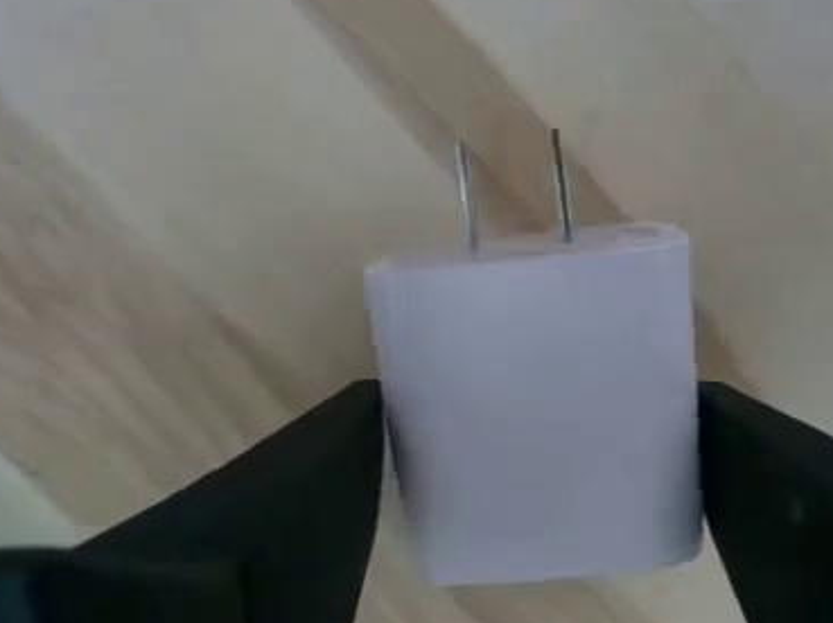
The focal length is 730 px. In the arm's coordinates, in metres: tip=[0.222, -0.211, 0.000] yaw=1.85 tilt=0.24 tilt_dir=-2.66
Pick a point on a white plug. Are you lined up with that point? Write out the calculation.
White plug: pixel (536, 400)
Going straight down, the gripper lands at: (544, 416)
Gap right in the image ~ -0.001 m
Gap up in the image ~ 0.007 m
Image right, in the arm's axes = (cos(yaw), sin(yaw)) = (cos(1.85), sin(1.85)) = (-0.276, 0.961)
Image up, in the arm's axes = (-sin(yaw), cos(yaw)) = (-0.961, -0.276)
Move = gap right * image right + gap up * image up = -0.001 * (-0.276, 0.961) + 0.007 * (-0.961, -0.276) = (-0.006, -0.003) m
New position = tip + move = (0.222, -0.211) + (-0.006, -0.003) = (0.216, -0.214) m
Distance to move = sqrt((-0.006)**2 + (-0.003)**2) = 0.007 m
Lined up (within 0.02 m)? 0.007 < 0.02, so yes
